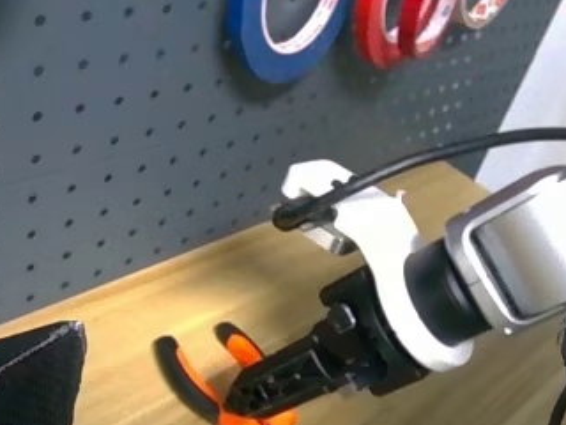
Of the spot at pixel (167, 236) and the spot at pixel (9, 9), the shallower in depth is the spot at pixel (9, 9).
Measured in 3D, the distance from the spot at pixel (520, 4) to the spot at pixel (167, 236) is 406 millimeters.
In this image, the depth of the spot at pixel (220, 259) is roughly 511 millimeters.
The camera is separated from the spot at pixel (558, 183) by 281 millimeters.
